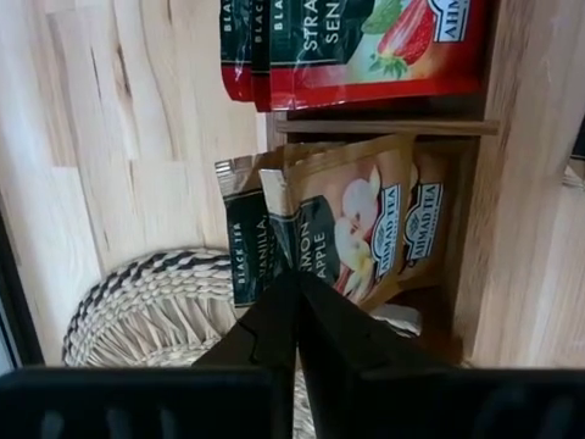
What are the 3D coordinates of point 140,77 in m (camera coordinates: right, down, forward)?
(-0.084, -0.078, 0.212)

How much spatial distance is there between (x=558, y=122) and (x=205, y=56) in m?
0.156

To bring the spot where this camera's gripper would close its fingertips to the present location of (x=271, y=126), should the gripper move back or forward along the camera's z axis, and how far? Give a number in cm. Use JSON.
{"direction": "forward", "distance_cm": 3.4}

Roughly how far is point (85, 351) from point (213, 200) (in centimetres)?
18.4

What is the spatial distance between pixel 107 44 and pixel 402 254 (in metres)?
0.191

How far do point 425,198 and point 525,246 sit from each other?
0.187 ft

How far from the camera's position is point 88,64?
0.722ft

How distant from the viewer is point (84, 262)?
0.908 feet

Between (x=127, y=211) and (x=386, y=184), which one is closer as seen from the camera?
(x=386, y=184)

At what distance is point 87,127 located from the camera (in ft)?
0.773

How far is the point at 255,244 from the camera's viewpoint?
13.4cm

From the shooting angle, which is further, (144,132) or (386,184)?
(144,132)

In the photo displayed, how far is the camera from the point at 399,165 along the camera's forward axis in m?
0.140

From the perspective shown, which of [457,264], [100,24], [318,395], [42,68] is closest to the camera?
[318,395]

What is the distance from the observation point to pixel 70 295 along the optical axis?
295 millimetres

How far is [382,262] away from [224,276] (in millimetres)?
110

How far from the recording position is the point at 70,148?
24.5 cm

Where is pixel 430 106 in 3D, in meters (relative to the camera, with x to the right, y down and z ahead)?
(0.048, -0.040, 0.143)

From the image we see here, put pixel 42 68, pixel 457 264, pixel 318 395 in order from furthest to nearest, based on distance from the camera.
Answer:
pixel 42 68 → pixel 457 264 → pixel 318 395

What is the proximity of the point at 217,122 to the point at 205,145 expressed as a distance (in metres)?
0.015

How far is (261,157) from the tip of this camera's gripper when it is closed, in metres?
0.045

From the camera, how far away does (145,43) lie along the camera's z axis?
0.204 metres

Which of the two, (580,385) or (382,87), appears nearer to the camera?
(580,385)

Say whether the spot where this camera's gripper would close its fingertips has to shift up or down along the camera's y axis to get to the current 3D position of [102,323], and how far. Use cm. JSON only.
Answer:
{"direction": "down", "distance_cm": 5.7}

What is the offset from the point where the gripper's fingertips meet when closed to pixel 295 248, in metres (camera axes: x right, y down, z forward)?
(-0.001, -0.011, 0.012)

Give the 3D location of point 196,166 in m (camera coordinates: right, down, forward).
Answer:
(-0.054, -0.030, 0.218)

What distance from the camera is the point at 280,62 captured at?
11.1cm
